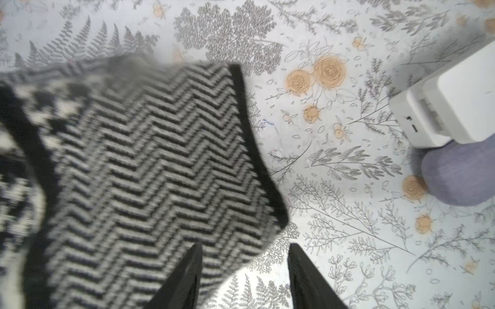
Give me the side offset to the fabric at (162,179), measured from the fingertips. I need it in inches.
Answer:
I'd say 3.6in to the left.
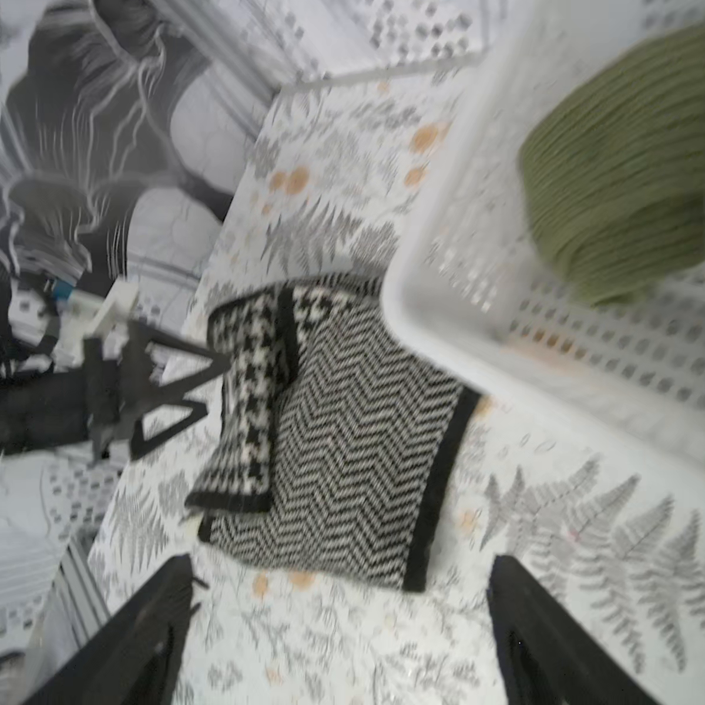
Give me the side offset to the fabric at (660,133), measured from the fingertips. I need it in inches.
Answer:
I'd say 6.4in to the right.
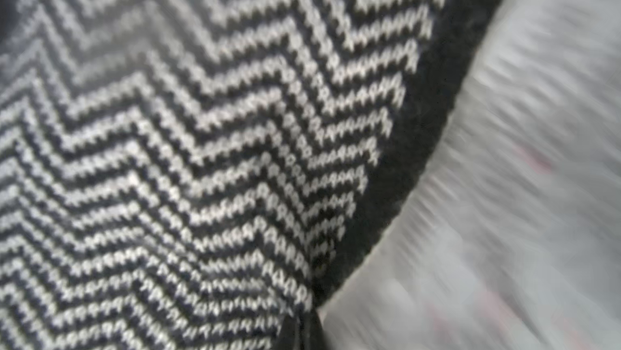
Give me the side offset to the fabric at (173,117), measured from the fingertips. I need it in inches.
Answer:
I'd say 1.4in to the left.
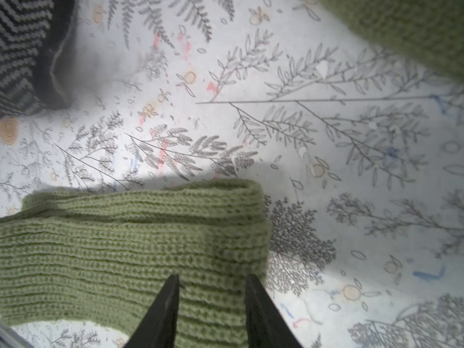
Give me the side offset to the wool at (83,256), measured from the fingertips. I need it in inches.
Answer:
I'd say 4.3in to the left.
